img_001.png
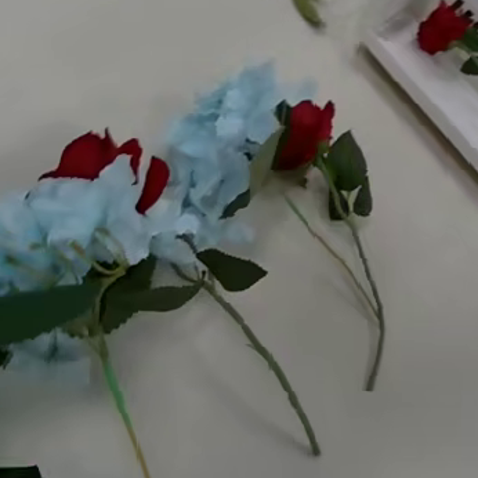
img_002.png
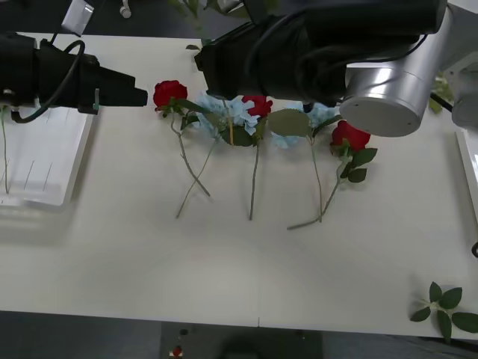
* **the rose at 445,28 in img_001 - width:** 7.9 centimeters
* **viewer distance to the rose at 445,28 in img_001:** 84.0 centimeters
